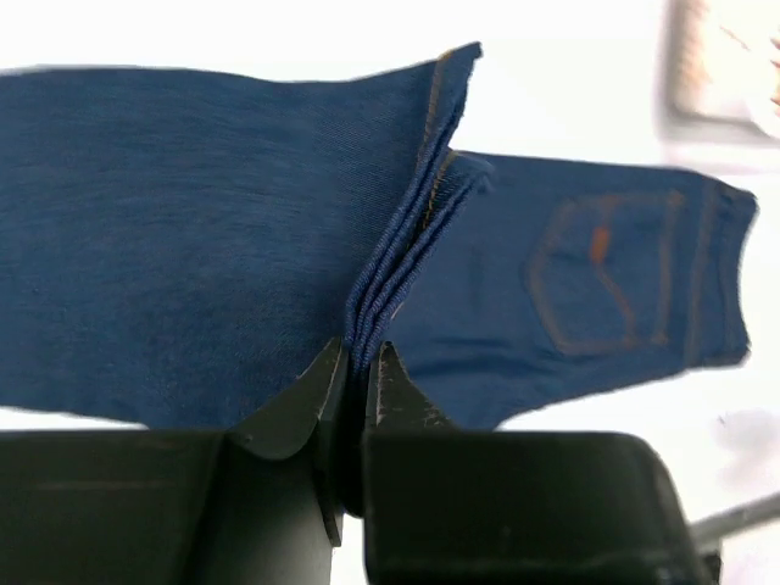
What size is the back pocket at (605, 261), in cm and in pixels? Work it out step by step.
Actual span ≈ 14.7 cm
Opposite edges: (605, 195), (605, 352)
Span in the image = 352 - 195 = 157 px
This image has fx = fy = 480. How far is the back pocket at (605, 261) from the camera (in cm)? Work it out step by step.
Distance from the camera = focal length * actual span / span in the image = 480 * 14.7 / 157 = 44.9 cm
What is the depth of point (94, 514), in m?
0.03
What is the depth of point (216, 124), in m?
0.32
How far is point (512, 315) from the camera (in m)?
0.42
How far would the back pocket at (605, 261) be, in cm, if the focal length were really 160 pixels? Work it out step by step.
Distance from the camera = focal length * actual span / span in the image = 160 * 14.7 / 157 = 15.0 cm
